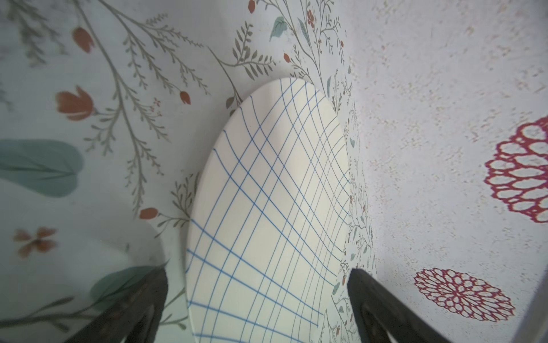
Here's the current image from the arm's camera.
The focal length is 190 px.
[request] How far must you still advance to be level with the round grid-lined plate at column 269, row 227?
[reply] 0.066 m
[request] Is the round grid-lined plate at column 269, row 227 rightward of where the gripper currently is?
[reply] yes
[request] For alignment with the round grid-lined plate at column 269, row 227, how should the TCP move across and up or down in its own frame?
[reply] right 0.011 m; down 0.029 m
